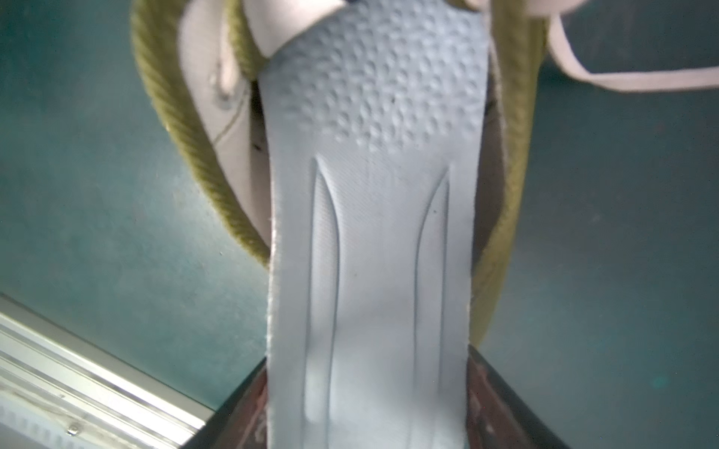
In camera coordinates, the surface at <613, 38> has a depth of twelve centimetres.
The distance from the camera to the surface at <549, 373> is seventeen centimetres.
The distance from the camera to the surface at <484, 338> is seventeen centimetres.
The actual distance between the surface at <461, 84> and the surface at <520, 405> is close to eight centimetres.
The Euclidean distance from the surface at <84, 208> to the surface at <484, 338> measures twenty-eight centimetres.
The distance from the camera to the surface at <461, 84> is six centimetres.
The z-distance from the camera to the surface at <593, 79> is twelve centimetres.
